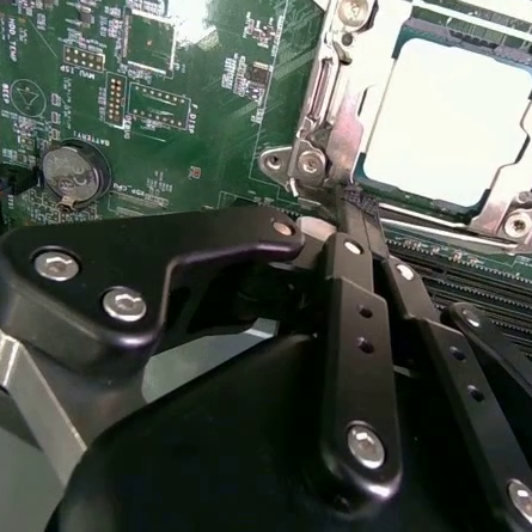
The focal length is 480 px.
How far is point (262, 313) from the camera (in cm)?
11.5
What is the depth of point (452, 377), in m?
0.087
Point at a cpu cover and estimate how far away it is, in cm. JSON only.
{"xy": [344, 72], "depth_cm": 13.6}
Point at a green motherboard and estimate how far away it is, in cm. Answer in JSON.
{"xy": [172, 91], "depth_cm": 15.0}
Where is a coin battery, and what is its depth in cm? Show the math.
Pixel: (73, 172)
Opposite edges: (57, 144), (91, 200)
Size in the image = √((91 − 57)² + (200 − 144)²) = 66 px
Actual size ≈ 2.1 cm
Depth = focal length × actual size / size in the image = 480 × 2.1 / 66 = 15.3 cm
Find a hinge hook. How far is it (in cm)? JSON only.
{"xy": [312, 165], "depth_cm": 15.1}
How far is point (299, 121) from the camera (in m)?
0.145
